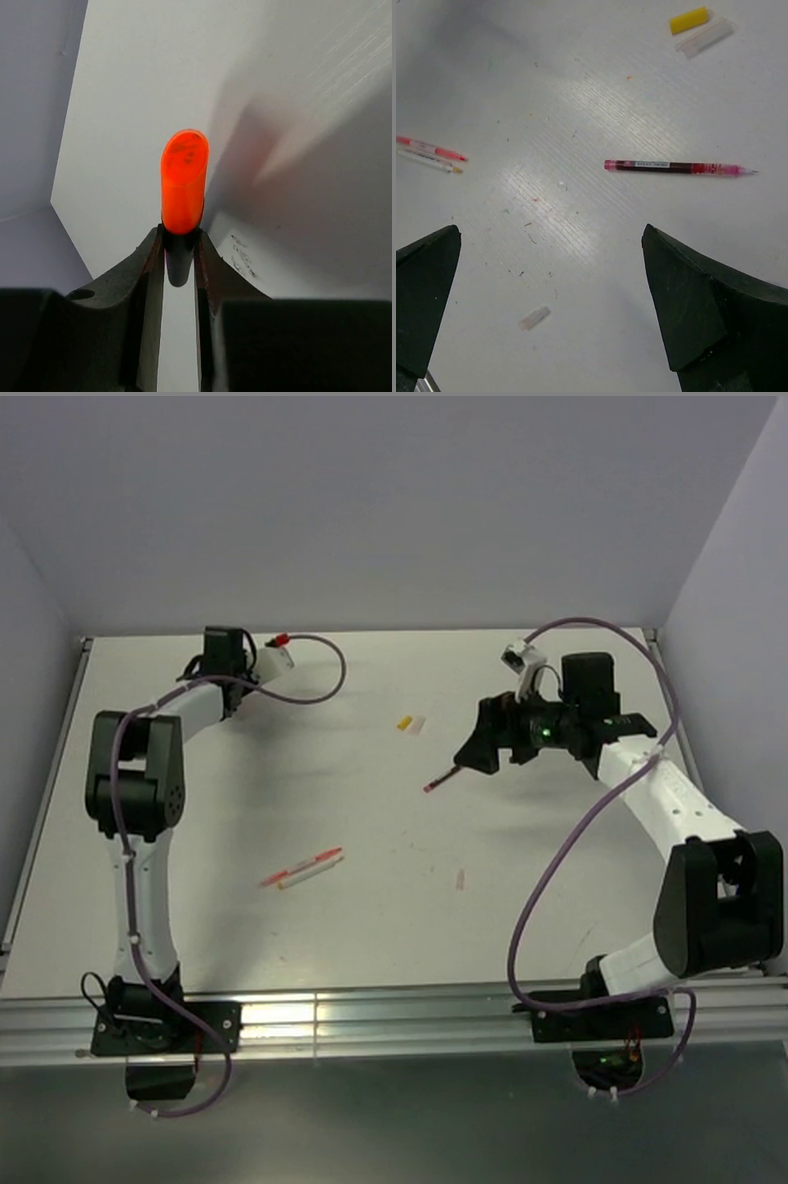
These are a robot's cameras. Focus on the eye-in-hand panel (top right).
Operator: Which way to the thin dark-red pen at column 672, row 167 from the tool tip, left or right?
Robot: right
Operator: Report the depth value at the thin white stick pen at column 425, row 160. Give it in centimeters. Just the number.
Robot: 40.7
Operator: Robot, is the tiny pale plastic cap at column 536, row 317 under 15 centimetres from your finger tips?
Robot: no
Operator: Is the short yellow plastic cap at column 689, row 20 less than 30 centimetres away from the gripper tips or not?
Robot: yes
